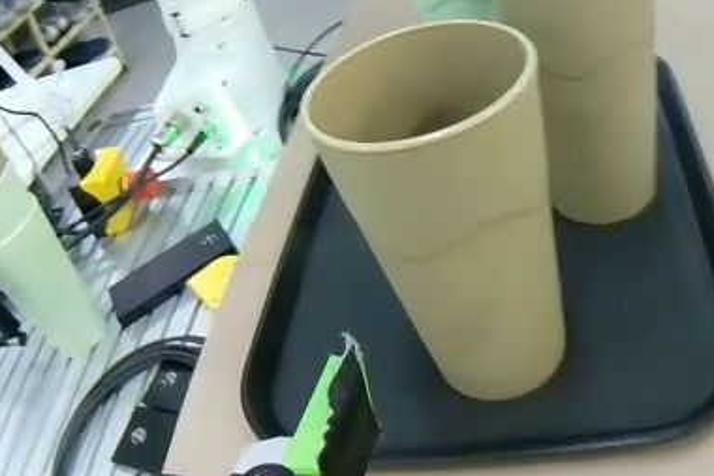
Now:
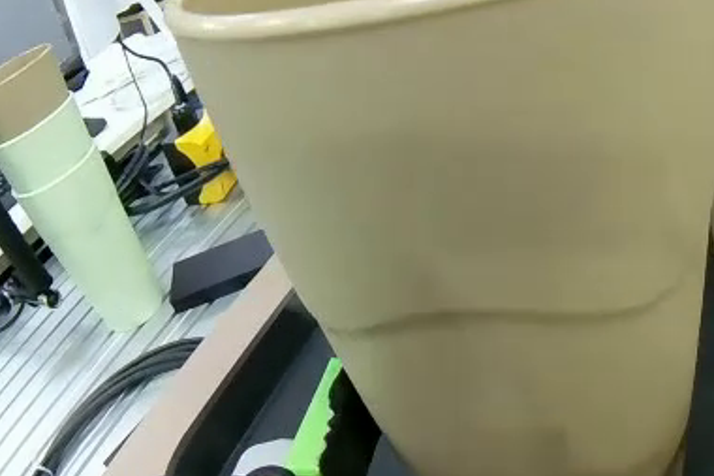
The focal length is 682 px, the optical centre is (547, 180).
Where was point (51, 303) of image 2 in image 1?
[22, 343]
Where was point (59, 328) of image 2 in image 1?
[16, 368]
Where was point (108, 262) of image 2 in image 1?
[60, 297]
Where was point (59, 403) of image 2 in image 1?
[46, 426]
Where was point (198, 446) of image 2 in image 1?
[256, 374]
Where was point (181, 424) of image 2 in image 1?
[227, 372]
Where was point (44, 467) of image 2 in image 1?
out of view
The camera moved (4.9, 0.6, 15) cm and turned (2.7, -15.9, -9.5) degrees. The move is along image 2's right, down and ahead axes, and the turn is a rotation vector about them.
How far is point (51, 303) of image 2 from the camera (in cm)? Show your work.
In image 1: (22, 343)
Lens distortion: too large to triangulate
Depth ≈ 45.1 cm
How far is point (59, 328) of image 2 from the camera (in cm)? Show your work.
In image 1: (16, 368)
Lens distortion: too large to triangulate
Depth ≈ 53.8 cm
